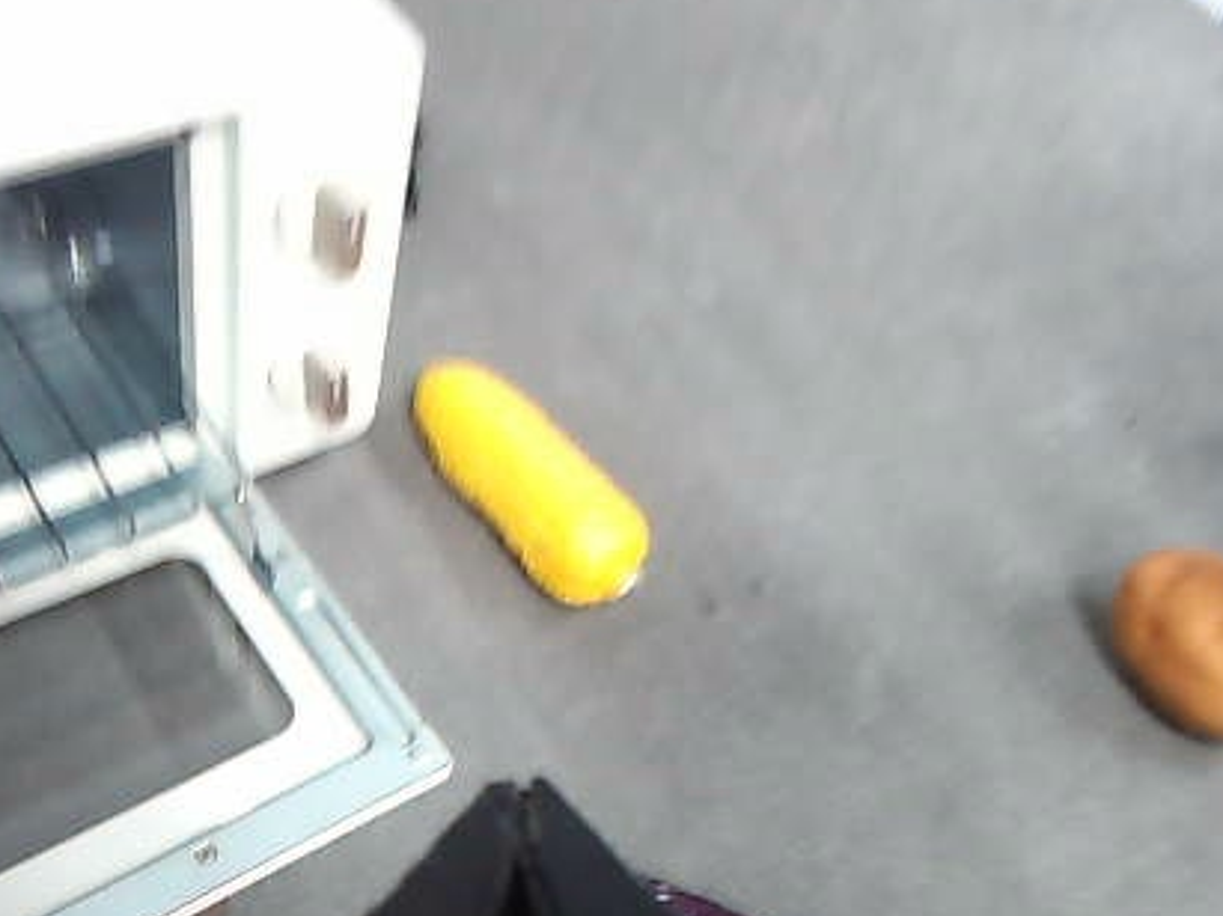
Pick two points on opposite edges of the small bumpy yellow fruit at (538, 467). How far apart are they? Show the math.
True size ≈ 4.8 cm
Edge pixels: (488, 518), (568, 438)
Apparent size = √((568 - 488)² + (518 - 438)²) = 113 px
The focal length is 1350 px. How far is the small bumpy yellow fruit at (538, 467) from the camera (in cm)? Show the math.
Depth = focal length × true size / apparent size = 1350 × 4.8 / 113 = 57.3 cm
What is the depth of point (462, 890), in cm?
10.4
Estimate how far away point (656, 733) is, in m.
0.531
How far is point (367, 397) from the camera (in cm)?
54.7
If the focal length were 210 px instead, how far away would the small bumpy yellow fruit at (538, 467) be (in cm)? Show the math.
Depth = focal length × true size / apparent size = 210 × 4.8 / 113 = 8.9 cm
